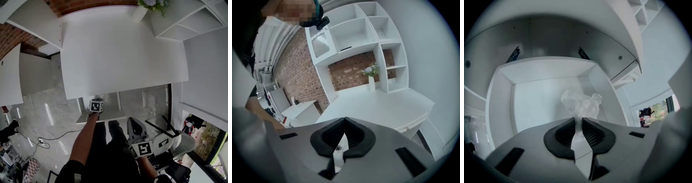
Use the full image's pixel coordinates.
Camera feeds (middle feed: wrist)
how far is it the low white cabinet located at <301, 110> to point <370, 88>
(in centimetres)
Straight line: 116.3 centimetres.

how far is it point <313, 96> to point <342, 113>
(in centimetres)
Straight line: 95.5 centimetres.

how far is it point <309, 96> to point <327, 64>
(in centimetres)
Straight line: 88.8 centimetres.

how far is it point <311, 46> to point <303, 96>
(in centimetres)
Straight line: 117.1 centimetres.

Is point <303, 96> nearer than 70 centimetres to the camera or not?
No.

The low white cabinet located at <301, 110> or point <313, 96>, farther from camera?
Point <313, 96>.

